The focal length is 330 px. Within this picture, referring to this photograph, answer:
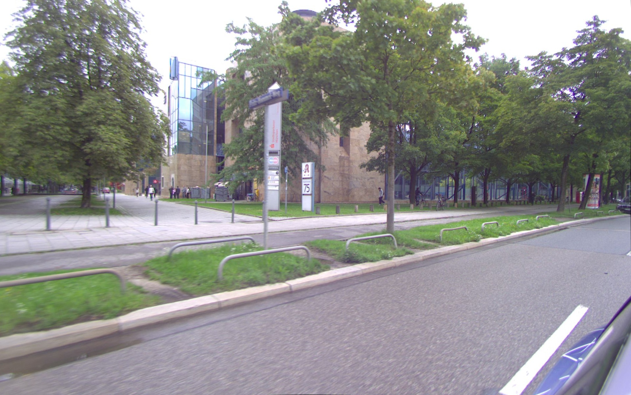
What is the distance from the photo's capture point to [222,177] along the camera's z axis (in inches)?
1040

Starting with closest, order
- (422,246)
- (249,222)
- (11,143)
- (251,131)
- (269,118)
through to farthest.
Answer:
(269,118), (422,246), (249,222), (11,143), (251,131)

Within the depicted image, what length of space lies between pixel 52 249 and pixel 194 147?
44721mm

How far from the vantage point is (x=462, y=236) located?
9988 millimetres

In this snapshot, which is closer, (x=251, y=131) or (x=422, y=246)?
(x=422, y=246)

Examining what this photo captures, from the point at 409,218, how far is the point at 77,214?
16564 mm

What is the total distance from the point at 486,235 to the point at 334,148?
24831 mm

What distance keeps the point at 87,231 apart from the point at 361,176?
101 ft

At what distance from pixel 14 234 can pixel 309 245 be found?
7.34m

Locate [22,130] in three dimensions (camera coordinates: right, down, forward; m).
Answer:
(-12.84, -2.71, 14.49)

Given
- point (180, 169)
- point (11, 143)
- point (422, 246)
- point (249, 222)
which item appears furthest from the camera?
point (180, 169)

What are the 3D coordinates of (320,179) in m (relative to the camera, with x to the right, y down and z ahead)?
(0.97, -1.42, 34.17)

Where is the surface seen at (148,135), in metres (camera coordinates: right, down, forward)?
(-8.79, -3.03, 17.65)

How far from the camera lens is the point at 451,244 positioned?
9248 millimetres

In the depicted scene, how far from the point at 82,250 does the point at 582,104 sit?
27297 millimetres

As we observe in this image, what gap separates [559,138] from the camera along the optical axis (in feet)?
74.2

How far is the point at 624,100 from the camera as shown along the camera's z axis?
2012cm

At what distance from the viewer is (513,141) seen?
78.6ft

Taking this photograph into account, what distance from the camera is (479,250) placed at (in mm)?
8873

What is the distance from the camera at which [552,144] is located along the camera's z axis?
79.0ft

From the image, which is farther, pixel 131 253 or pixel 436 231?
pixel 436 231

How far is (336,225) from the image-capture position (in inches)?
491
